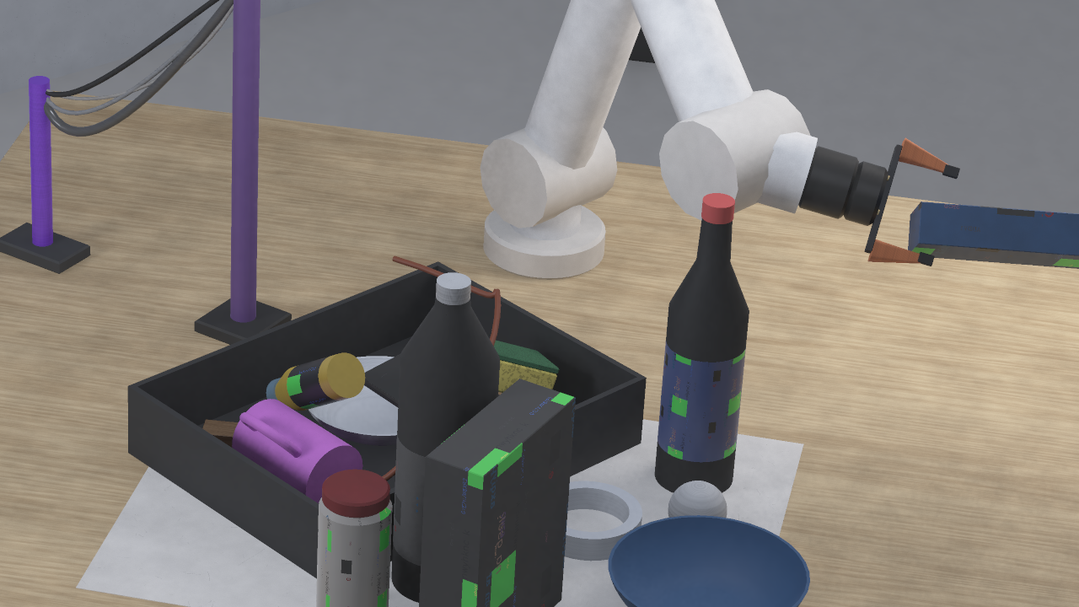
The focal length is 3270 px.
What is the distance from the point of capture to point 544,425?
2825 millimetres

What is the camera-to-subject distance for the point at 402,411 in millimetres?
2882

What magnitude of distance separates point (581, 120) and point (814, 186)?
0.388 metres

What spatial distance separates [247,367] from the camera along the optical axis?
321.2 cm

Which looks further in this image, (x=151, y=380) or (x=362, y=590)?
(x=151, y=380)

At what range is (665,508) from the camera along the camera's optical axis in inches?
122.65

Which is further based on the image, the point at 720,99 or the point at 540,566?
the point at 720,99

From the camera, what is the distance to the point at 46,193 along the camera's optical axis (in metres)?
3.443

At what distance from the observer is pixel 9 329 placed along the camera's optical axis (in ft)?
10.977

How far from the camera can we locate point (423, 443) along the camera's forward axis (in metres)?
2.874

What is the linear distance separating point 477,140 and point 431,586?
2.778m

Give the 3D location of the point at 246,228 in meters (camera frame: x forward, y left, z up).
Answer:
(3.301, 0.295, 0.075)

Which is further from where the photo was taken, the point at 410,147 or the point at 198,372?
the point at 410,147

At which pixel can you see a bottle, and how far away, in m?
[319,382], 3.097 m

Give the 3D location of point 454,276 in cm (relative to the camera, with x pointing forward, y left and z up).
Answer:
(284.7, 7.4, 2.4)

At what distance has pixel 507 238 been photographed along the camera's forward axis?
11.492 ft

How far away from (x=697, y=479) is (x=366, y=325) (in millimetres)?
404

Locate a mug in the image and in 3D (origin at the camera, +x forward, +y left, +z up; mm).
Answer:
[292,447], at (3031, 228, -133)

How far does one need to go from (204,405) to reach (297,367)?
0.112m
